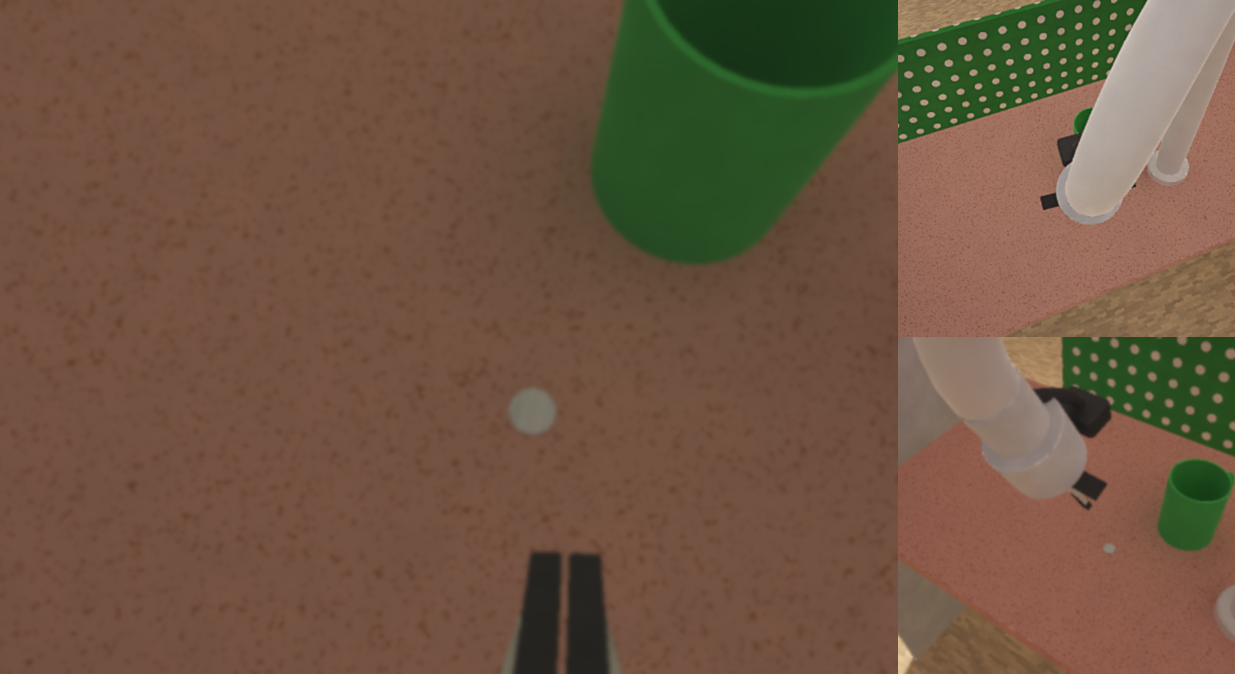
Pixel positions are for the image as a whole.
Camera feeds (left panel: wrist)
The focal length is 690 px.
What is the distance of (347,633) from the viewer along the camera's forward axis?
26.3cm

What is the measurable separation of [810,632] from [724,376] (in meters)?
0.109

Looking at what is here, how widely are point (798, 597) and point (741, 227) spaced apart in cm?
15.1

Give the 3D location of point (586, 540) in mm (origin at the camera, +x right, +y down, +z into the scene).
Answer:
(56, 82, 266)

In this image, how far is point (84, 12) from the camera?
363mm

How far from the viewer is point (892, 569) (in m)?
0.251

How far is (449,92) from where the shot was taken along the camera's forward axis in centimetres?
33.6

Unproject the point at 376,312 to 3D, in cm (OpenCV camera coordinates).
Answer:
(-3.0, -1.0, 30.4)

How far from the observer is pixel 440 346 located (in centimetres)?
29.7

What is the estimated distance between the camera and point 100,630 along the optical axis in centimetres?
27.2

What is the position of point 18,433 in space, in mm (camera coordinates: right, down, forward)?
(-171, 40, 299)

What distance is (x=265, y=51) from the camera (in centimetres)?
35.0

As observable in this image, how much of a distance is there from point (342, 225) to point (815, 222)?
0.214 meters

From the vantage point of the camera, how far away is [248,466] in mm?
287

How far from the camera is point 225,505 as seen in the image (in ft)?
0.929
